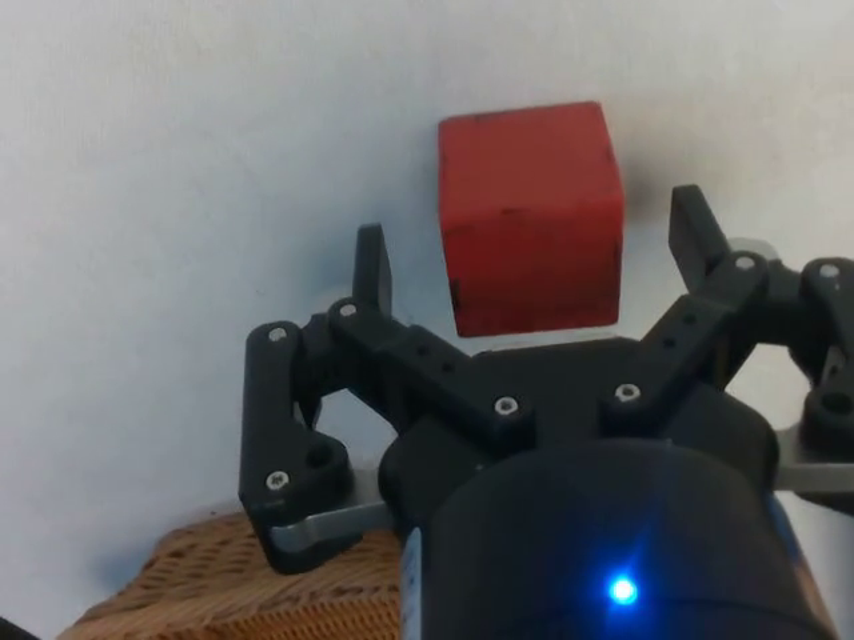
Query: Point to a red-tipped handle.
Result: red-tipped handle not found
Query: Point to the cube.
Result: (x=531, y=234)
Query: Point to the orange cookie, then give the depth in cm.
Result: not visible
